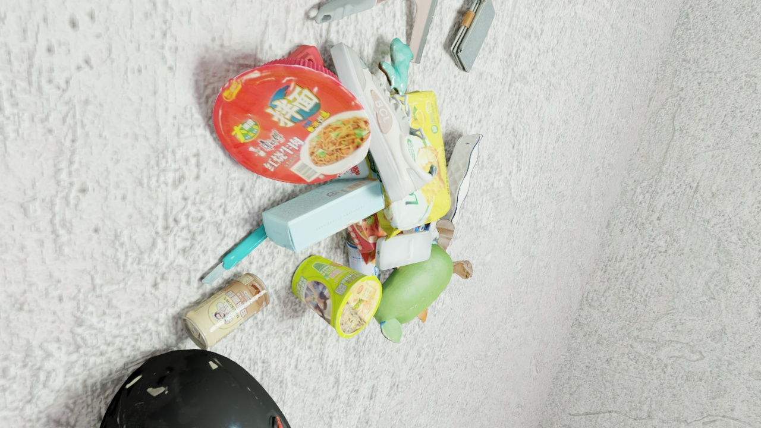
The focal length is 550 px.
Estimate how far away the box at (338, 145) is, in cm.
77.6
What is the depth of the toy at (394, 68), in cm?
85.2
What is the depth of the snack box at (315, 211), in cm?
81.8
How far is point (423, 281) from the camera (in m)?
1.01
